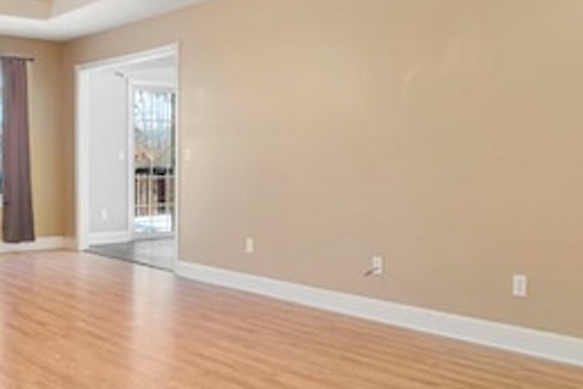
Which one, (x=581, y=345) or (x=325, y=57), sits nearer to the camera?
(x=581, y=345)

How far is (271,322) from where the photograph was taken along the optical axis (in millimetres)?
4861

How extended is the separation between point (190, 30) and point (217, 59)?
533 mm

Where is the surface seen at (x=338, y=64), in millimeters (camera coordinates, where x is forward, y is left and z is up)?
(5260, -322, 1009)

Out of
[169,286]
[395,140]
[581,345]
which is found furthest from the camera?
[169,286]

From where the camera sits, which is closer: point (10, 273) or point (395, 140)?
point (395, 140)

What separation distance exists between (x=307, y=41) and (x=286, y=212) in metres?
1.41

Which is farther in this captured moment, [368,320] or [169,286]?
[169,286]

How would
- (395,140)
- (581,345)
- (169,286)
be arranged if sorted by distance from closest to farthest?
(581,345) < (395,140) < (169,286)

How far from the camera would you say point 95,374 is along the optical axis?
3.47m

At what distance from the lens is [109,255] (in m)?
7.71

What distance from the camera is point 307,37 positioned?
17.9 feet

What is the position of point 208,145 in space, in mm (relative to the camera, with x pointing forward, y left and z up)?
(6349, 828, 479)

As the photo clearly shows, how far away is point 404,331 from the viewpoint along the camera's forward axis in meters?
4.80

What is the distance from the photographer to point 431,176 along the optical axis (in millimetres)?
4782

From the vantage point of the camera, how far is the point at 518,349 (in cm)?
441

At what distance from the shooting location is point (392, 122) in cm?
496

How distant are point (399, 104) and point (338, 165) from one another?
679mm

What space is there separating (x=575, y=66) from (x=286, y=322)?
2.42m

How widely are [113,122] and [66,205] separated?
1.27m

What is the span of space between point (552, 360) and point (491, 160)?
48.0 inches

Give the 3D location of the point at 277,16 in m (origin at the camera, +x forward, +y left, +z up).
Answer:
(5.66, 0.15, 1.51)

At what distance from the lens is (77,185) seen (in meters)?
8.09
